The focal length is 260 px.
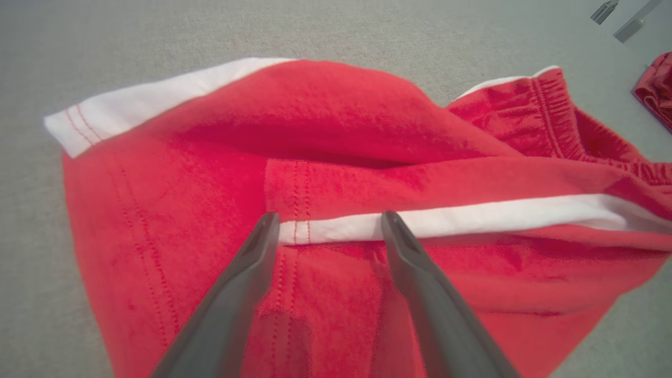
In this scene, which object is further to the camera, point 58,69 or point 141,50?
point 141,50

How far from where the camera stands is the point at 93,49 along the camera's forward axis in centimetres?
15.3

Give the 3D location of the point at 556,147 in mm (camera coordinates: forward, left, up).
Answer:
(137, -120, 30)

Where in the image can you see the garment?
(184, 210)

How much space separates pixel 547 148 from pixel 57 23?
1.048 feet

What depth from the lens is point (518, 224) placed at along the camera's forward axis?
0.111 meters

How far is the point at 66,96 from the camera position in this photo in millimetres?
131

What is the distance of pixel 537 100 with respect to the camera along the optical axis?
0.139 m

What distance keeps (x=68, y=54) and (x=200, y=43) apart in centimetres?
7.8

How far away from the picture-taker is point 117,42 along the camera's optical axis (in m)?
0.160

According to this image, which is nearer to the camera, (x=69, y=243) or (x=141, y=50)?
(x=69, y=243)

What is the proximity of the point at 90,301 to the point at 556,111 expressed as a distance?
233 millimetres

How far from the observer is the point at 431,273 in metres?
0.074

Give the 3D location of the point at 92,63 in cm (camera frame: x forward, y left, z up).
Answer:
(14.7, 14.7, 8.4)

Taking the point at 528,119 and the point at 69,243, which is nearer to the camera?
the point at 69,243

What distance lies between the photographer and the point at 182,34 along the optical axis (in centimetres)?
17.6

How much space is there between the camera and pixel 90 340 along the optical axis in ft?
0.291

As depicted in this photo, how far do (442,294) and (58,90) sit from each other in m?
0.210
